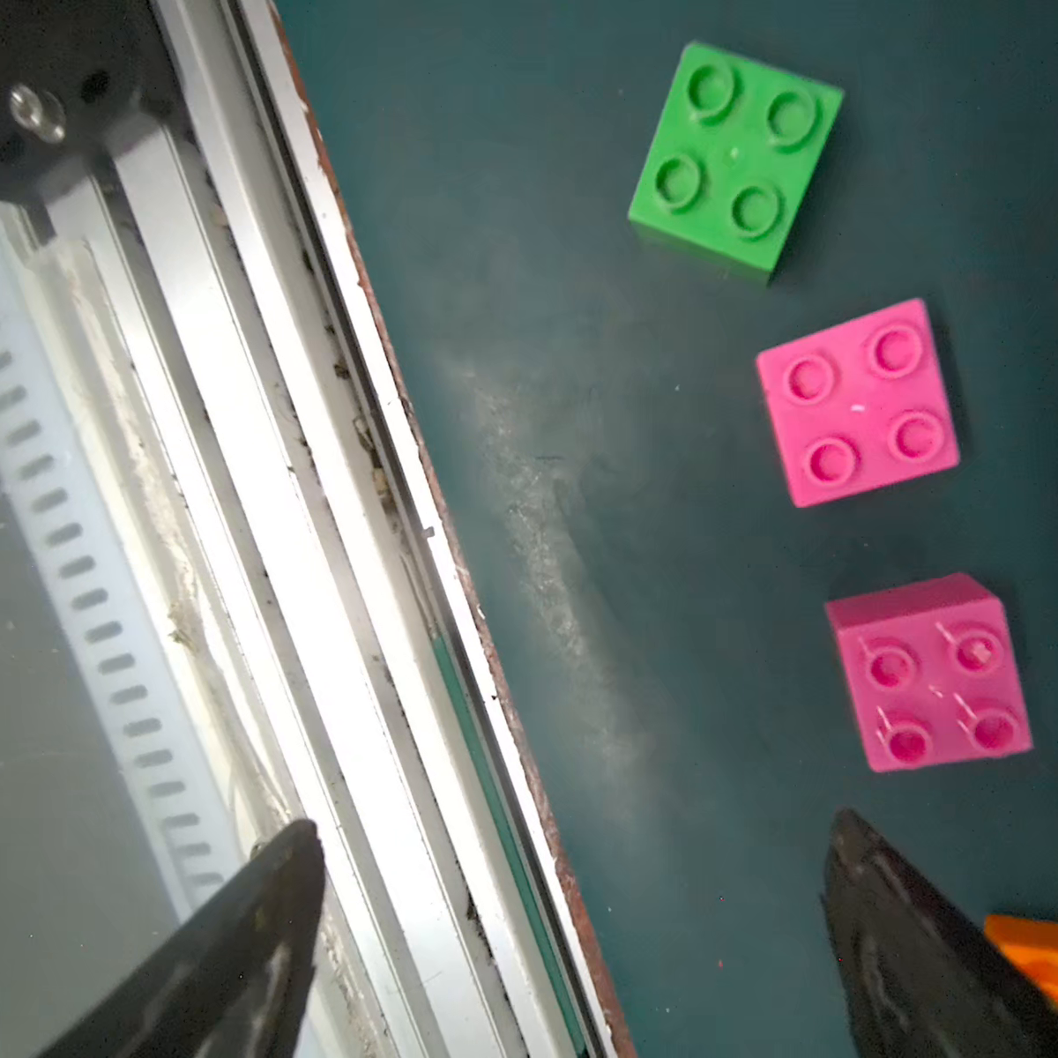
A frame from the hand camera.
the green brick at 734,157 depth (centimetres) = 12
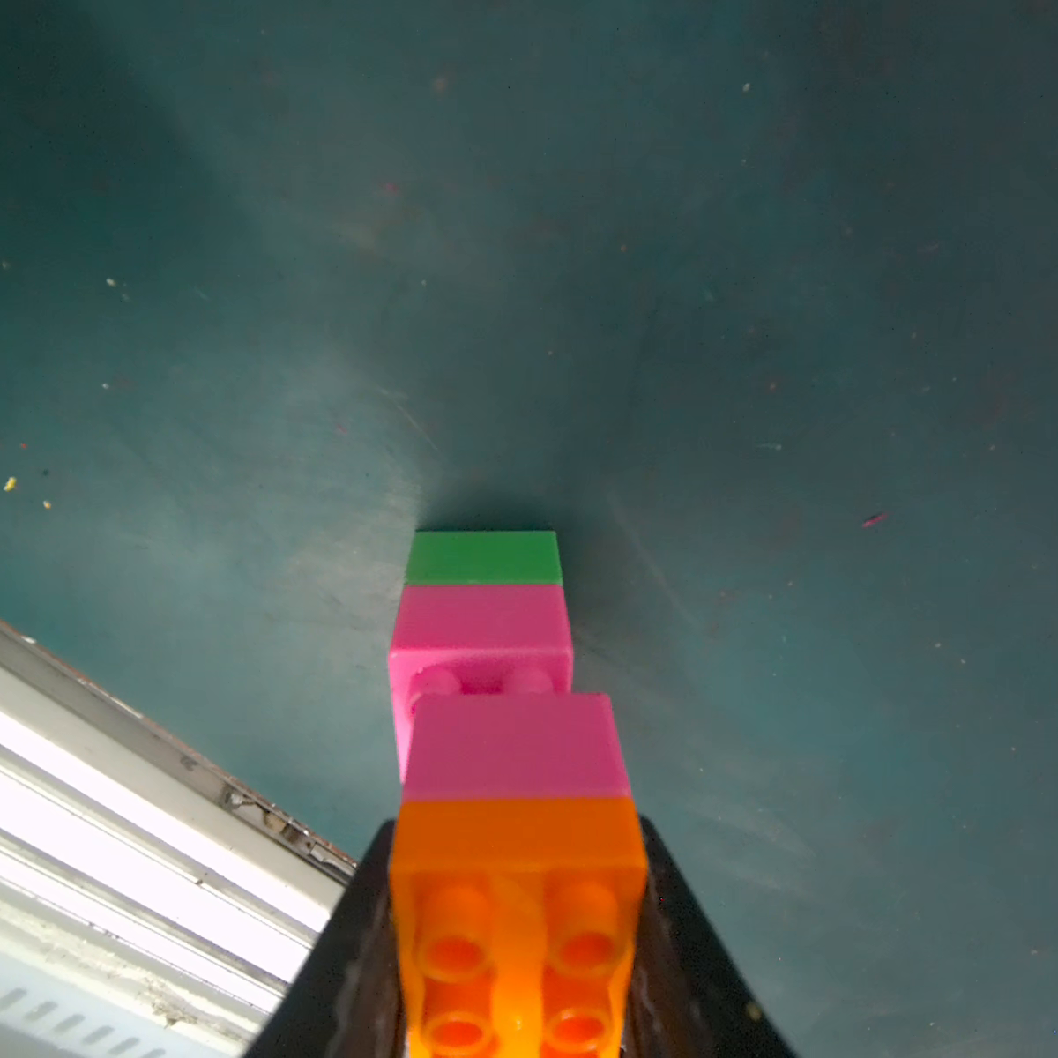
the orange brick at 514,852 depth (centimetres) = 7
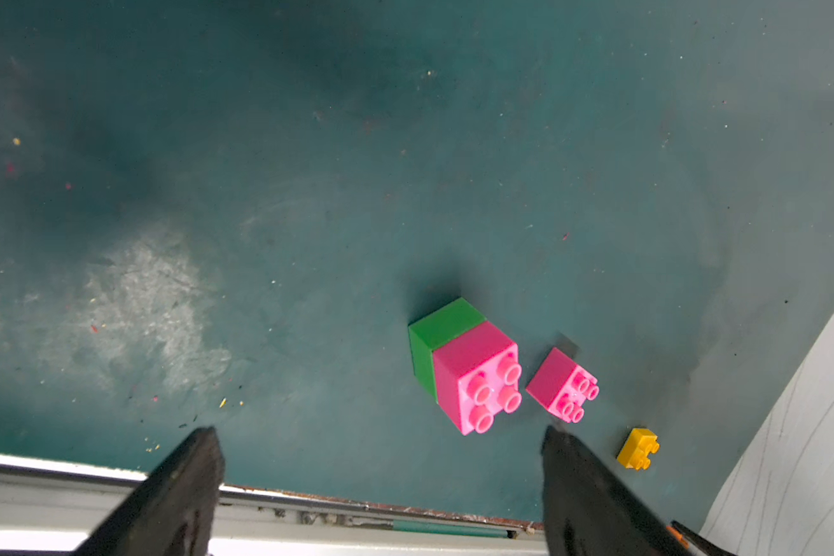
the loose magenta brick at 563,385 depth (centimetres) = 26
